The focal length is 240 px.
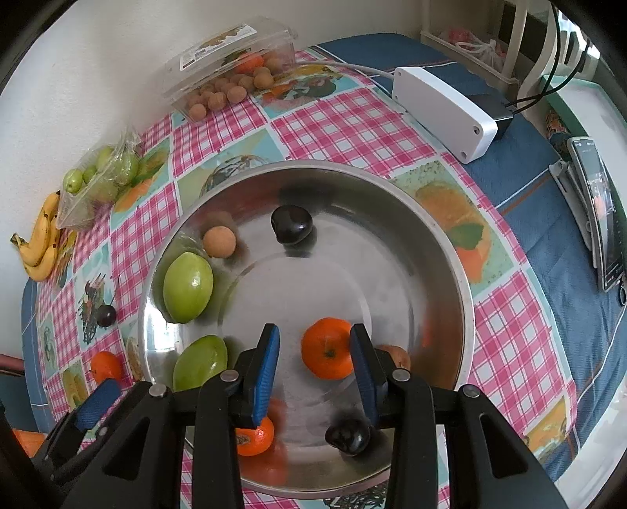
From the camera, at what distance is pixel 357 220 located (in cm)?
17.3

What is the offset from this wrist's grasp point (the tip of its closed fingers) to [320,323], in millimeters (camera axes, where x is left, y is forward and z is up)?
(-4, 8, 4)

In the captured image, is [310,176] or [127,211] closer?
[310,176]

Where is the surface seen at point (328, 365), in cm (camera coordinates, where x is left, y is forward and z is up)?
(-0.9, 12.7, -5.4)

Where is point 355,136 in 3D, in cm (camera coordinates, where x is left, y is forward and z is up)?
(-4.1, 20.3, 12.7)

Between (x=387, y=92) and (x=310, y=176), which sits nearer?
(x=310, y=176)

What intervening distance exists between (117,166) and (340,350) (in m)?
0.333

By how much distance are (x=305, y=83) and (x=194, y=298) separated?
0.925ft

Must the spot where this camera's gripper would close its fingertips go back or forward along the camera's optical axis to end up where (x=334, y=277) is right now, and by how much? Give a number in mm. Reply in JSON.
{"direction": "forward", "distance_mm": 42}

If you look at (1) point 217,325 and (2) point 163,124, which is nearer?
(1) point 217,325

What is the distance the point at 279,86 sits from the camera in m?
0.252

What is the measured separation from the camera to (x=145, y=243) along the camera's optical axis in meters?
0.217

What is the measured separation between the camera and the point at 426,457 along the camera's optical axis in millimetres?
42

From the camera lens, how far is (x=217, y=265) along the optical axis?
189 millimetres

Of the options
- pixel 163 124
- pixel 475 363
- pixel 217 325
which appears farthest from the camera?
pixel 163 124

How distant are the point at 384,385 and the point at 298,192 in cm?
14.9

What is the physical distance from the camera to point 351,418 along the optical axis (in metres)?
0.142

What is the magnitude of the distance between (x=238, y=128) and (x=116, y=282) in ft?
0.755

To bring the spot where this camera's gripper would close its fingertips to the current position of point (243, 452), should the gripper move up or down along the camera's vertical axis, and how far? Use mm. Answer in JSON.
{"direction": "down", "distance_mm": 84}

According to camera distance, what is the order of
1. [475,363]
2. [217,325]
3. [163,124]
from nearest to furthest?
[475,363]
[217,325]
[163,124]

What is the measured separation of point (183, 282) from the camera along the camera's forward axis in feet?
0.507

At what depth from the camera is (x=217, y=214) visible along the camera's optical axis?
0.590ft

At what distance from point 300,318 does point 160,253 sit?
125 mm

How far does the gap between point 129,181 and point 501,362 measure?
1.499 ft

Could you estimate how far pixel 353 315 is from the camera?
0.161 meters

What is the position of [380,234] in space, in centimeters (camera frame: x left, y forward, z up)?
(-4.8, 16.6, 2.5)

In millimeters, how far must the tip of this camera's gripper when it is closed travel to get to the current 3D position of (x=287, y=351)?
45
